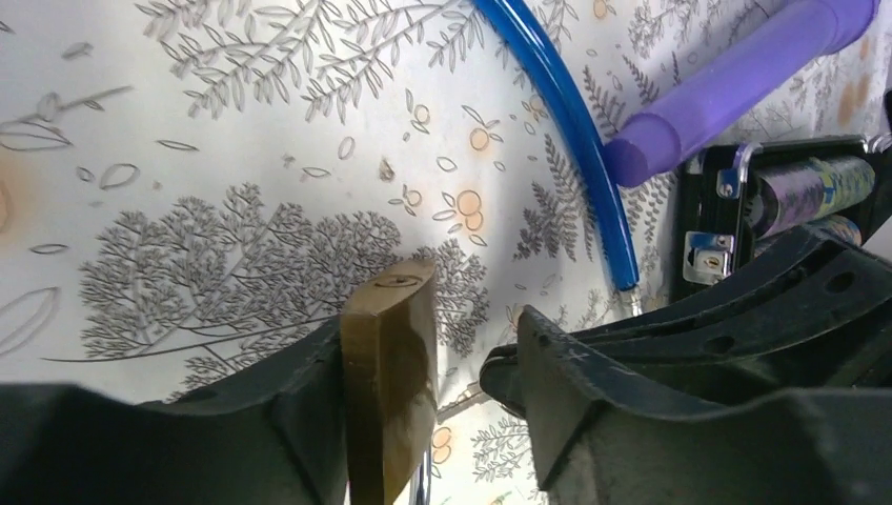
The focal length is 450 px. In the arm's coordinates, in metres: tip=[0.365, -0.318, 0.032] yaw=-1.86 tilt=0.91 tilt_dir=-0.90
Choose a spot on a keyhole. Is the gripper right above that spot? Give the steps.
Keyhole: at (399, 280)
Spot straight below the gripper: (409, 301)
Error right in the picture ~ -0.019 m
Error up in the picture ~ 0.014 m
Picture right, in the arm's axes = (cos(yaw), sin(yaw)) = (cos(-1.86), sin(-1.86)) = (-0.285, -0.958)
Picture up, in the arm's axes = (-sin(yaw), cos(yaw)) = (0.958, -0.285)
Move = error right * picture right + error up * picture up = -0.019 * (-0.285, -0.958) + 0.014 * (0.958, -0.285) = (0.019, 0.014) m
New position = tip + move = (0.365, -0.318) + (0.019, 0.014) = (0.384, -0.304) m
Length of the move = sqrt(0.019**2 + 0.014**2) = 0.024 m
Lined up (within 0.02 m)? 0.024 >= 0.02, so no
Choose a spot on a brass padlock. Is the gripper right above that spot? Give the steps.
Brass padlock: at (387, 384)
Spot straight below the gripper: (409, 301)
Error right in the picture ~ -0.037 m
Error up in the picture ~ -0.004 m
Picture right, in the arm's axes = (cos(yaw), sin(yaw)) = (cos(-1.86), sin(-1.86)) = (-0.285, -0.958)
Picture up, in the arm's axes = (-sin(yaw), cos(yaw)) = (0.958, -0.285)
Move = error right * picture right + error up * picture up = -0.037 * (-0.285, -0.958) + (-0.004) * (0.958, -0.285) = (0.007, 0.037) m
New position = tip + move = (0.365, -0.318) + (0.007, 0.037) = (0.372, -0.281) m
Length of the move = sqrt(0.007**2 + 0.037**2) = 0.038 m
Lined up (within 0.02 m)? 0.038 >= 0.02, so no
